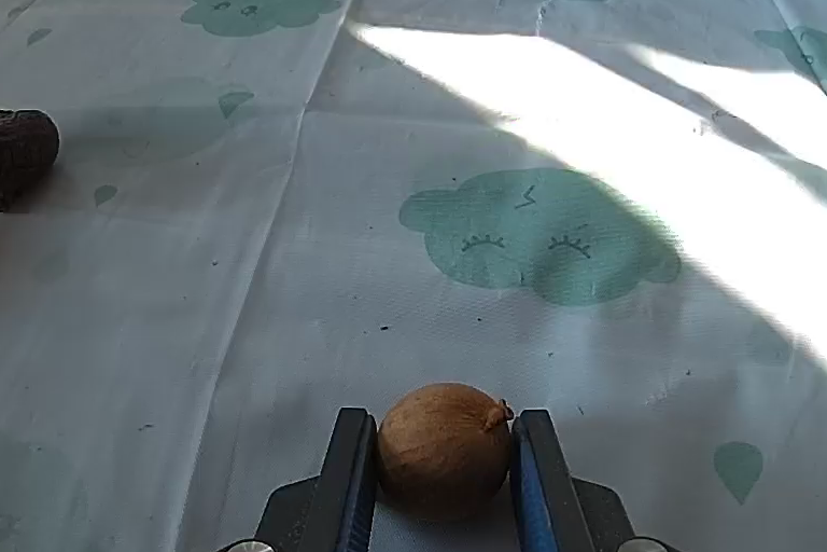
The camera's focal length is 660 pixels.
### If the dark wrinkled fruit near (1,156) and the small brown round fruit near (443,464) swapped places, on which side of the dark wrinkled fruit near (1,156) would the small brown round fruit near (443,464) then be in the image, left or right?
left

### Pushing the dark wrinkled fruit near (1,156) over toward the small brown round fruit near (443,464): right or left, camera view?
right

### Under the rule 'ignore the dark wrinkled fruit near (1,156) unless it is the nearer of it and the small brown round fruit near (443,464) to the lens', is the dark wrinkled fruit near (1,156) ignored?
yes

